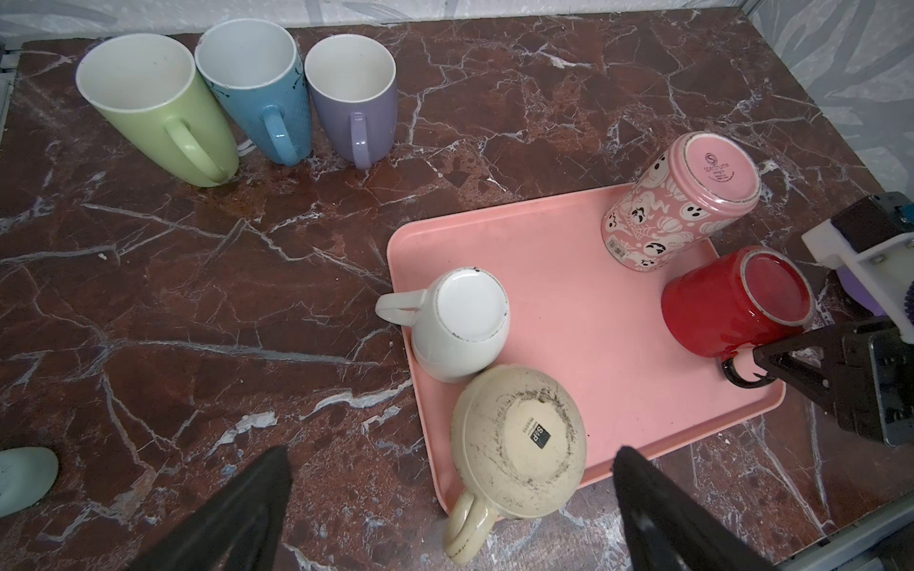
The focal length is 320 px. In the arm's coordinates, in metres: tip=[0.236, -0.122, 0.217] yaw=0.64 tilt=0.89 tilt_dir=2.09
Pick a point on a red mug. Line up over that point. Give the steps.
Red mug: at (732, 306)
Spot straight below the gripper: (423, 444)
Offset right in the picture ≈ 0.266 m
Offset up in the picture ≈ 0.103 m
Picture right, in the arm's axes = (cos(yaw), sin(yaw)) = (cos(0.64), sin(0.64)) = (0.802, 0.597)
Picture up, in the arm's axes = (-sin(yaw), cos(yaw)) = (-0.597, 0.802)
Move = offset right * picture right + offset up * picture up = 0.266 * (0.802, 0.597) + 0.103 * (-0.597, 0.802) = (0.152, 0.241) m
Goal = tip + move = (0.236, -0.122) + (0.152, 0.241) = (0.388, 0.119) m
Distance to move = sqrt(0.152^2 + 0.241^2) = 0.285 m
Lined up already (within 0.02 m)? 0.285 >= 0.02, so no
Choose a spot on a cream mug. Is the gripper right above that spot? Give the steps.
Cream mug: at (519, 440)
Spot straight below the gripper: (423, 444)
Offset right in the picture ≈ 0.057 m
Offset up in the picture ≈ 0.003 m
Picture right, in the arm's axes = (cos(yaw), sin(yaw)) = (cos(0.64), sin(0.64)) = (0.802, 0.597)
Picture up, in the arm's axes = (-sin(yaw), cos(yaw)) = (-0.597, 0.802)
Move = offset right * picture right + offset up * picture up = 0.057 * (0.802, 0.597) + 0.003 * (-0.597, 0.802) = (0.044, 0.036) m
Goal = tip + move = (0.236, -0.122) + (0.044, 0.036) = (0.280, -0.086) m
Distance to move = sqrt(0.044^2 + 0.036^2) = 0.057 m
Lined up (within 0.02 m)? 0.057 >= 0.02, so no
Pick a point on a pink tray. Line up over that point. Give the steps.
Pink tray: at (568, 276)
Spot straight below the gripper: (423, 444)
Offset right in the picture ≈ 0.156 m
Offset up in the picture ≈ 0.157 m
Picture right, in the arm's axes = (cos(yaw), sin(yaw)) = (cos(0.64), sin(0.64)) = (0.802, 0.597)
Picture up, in the arm's axes = (-sin(yaw), cos(yaw)) = (-0.597, 0.802)
Move = offset right * picture right + offset up * picture up = 0.156 * (0.802, 0.597) + 0.157 * (-0.597, 0.802) = (0.031, 0.219) m
Goal = tip + move = (0.236, -0.122) + (0.031, 0.219) = (0.267, 0.097) m
Distance to move = sqrt(0.031^2 + 0.219^2) = 0.221 m
Lined up already (within 0.02 m)? 0.221 >= 0.02, so no
